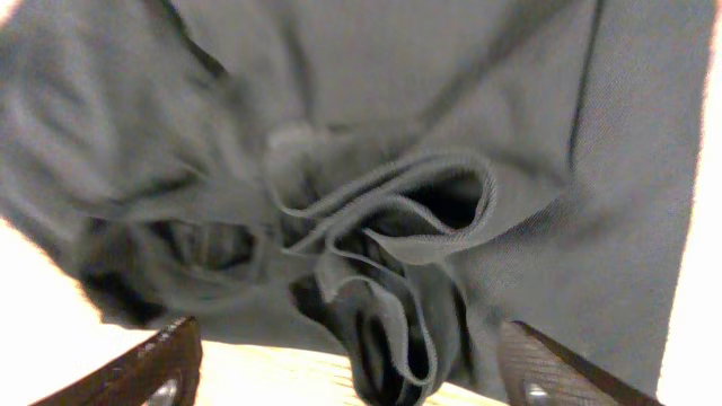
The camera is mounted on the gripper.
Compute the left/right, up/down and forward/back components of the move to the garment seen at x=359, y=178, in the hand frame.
0 millimeters right / 6 millimeters up / 97 millimeters forward
